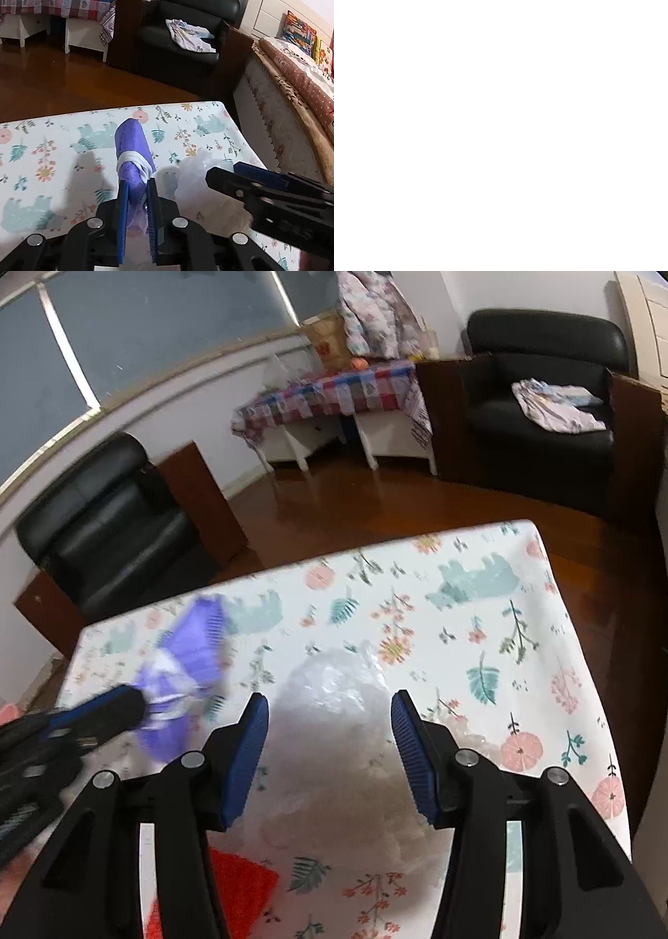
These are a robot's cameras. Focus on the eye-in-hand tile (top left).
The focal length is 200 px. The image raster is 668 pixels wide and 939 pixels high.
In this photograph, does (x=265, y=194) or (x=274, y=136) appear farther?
(x=274, y=136)

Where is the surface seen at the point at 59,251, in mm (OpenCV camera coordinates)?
(-42, 48, 61)

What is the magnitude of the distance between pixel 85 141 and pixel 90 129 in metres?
0.019

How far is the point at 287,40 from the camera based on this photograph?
131.3cm

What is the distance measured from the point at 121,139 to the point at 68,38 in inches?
60.75

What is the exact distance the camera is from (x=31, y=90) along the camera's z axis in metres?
0.947

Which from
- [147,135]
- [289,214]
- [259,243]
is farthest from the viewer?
[147,135]

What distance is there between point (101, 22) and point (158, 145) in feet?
4.019

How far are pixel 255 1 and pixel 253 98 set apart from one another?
104.7 cm

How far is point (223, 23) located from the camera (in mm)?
1264

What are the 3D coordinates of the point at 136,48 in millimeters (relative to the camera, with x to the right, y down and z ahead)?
(-189, -577, 1205)

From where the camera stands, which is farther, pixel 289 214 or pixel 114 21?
pixel 114 21

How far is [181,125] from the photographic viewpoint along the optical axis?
0.951 ft

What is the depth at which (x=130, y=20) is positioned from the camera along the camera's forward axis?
1078mm

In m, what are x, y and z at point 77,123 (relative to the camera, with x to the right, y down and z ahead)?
(-0.110, -0.015, 0.225)

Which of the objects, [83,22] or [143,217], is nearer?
[143,217]

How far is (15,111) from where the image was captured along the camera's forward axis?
800mm

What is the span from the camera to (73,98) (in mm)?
1000

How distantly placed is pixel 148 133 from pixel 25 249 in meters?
0.215

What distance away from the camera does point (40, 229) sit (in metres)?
0.134

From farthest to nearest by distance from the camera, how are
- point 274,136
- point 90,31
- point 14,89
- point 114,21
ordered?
point 90,31, point 114,21, point 14,89, point 274,136

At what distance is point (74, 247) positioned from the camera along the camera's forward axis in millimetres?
59

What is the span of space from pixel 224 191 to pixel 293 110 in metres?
0.649
